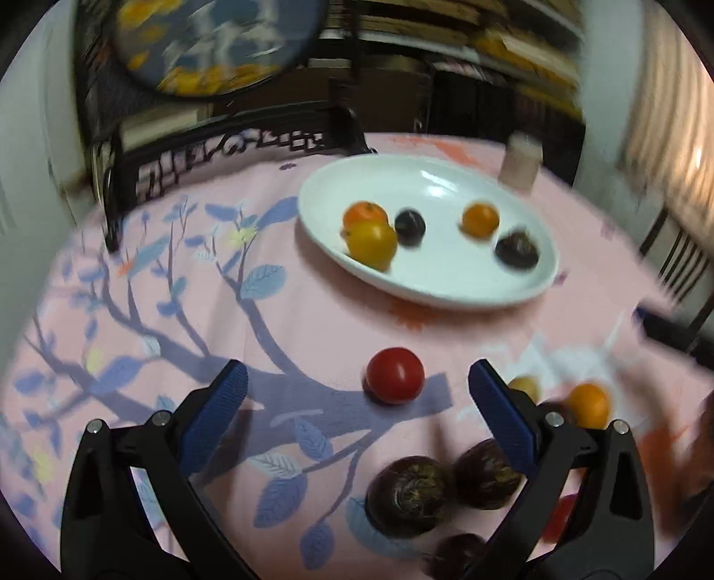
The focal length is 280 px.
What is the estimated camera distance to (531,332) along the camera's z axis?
0.606ft

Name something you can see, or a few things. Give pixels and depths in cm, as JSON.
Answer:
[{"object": "white plate", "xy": [446, 281], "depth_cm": 21.2}, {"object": "red tomato", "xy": [395, 376], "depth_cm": 13.1}, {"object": "pink tablecloth", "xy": [201, 277], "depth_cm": 20.1}]

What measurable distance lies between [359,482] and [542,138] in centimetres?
164.6

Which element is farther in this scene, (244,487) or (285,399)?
(285,399)

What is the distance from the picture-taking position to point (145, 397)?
4.97 inches

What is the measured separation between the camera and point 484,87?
829 millimetres

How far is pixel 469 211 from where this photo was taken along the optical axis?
9.72 inches

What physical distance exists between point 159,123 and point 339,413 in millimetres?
1221

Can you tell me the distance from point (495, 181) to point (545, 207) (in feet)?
0.33

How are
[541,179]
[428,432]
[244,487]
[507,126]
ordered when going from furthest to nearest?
[507,126], [541,179], [428,432], [244,487]

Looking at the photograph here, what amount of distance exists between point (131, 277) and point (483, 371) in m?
0.29

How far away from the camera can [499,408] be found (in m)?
0.08

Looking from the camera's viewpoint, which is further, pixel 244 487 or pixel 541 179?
pixel 541 179

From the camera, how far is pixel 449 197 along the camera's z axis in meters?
0.32

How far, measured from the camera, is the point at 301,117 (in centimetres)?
34.6

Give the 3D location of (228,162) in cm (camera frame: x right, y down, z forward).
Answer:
(-18.7, -17.6, 34.1)

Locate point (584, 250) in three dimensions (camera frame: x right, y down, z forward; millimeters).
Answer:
(311, -46, 277)

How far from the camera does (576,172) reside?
44.09 inches
